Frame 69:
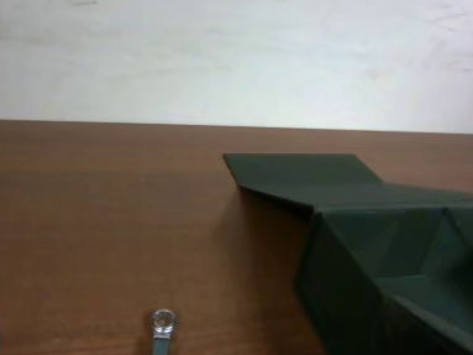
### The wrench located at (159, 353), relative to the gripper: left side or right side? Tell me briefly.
The answer is left.

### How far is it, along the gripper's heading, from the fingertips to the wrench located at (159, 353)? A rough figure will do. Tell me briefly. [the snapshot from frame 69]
About 0.12 m along the axis.

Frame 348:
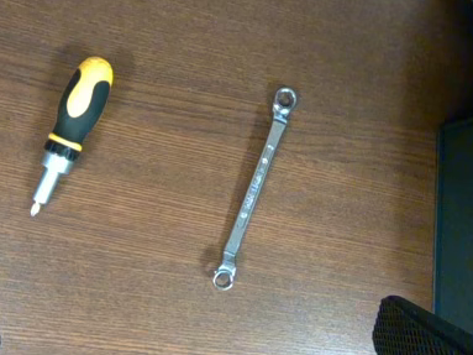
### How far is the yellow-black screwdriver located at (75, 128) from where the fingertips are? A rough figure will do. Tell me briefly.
I estimate 0.21 m.

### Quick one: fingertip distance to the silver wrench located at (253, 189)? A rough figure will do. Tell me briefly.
Roughly 0.22 m.

